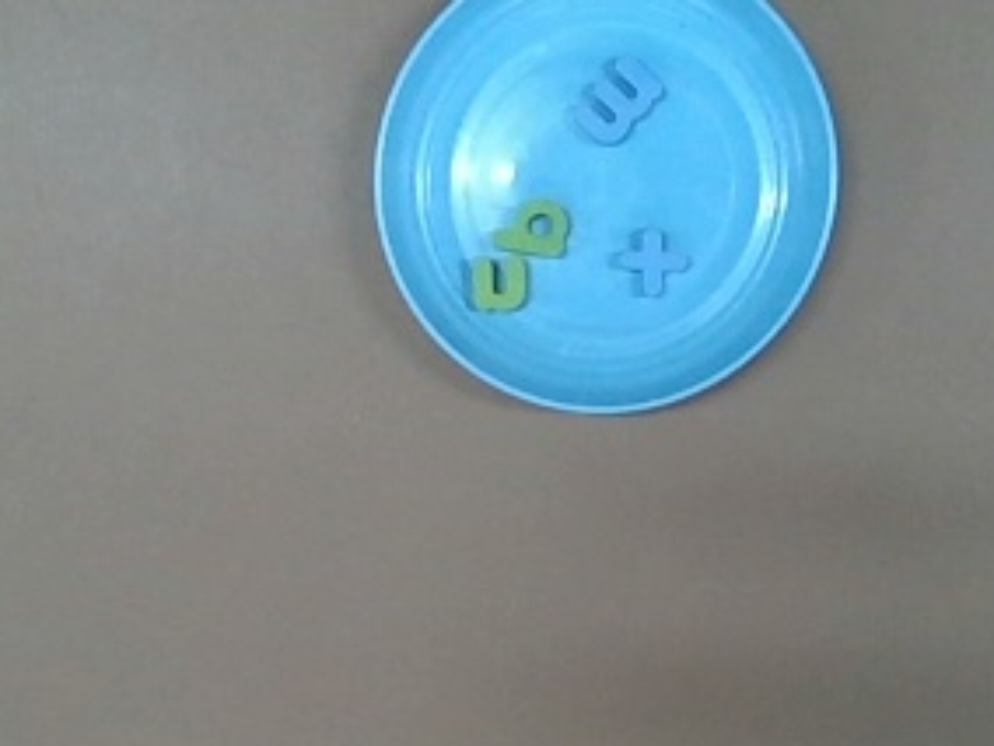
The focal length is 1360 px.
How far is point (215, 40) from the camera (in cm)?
60.4
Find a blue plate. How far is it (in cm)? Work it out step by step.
Position in the image: (610, 152)
Opposite edges: (441, 343), (772, 11)
Size in pixels = sqrt((772 - 441)^2 + (343 - 11)^2) = 469 px
Physical size ≈ 19.9 cm
Depth = focal length * physical size / size in pixels = 1360 * 19.9 / 469 = 57.7 cm
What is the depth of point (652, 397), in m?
0.603
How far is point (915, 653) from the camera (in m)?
0.640
